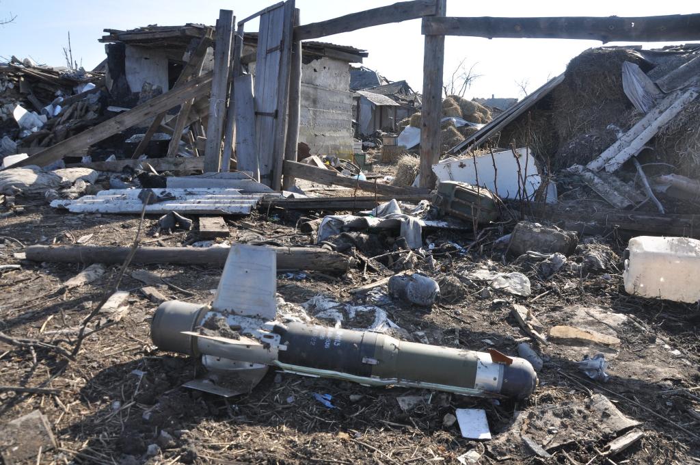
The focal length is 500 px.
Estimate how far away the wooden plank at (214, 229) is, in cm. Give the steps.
Endpoints: (198, 231), (229, 231)
True size: about 30.8 cm
Size in pixels = 229 - 198 = 31 px
Depth = focal length * true size / size in pixels = 500 * 30.8 / 31 = 496.8 cm
